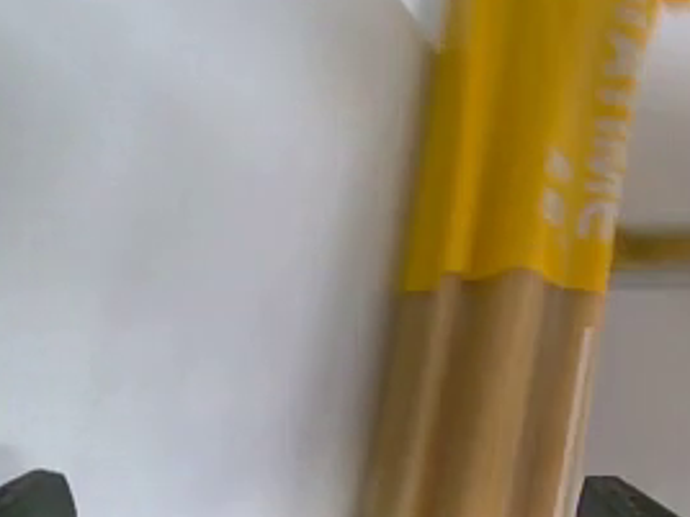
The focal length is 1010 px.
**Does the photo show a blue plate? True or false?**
false

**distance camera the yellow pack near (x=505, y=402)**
It's 314 millimetres away.

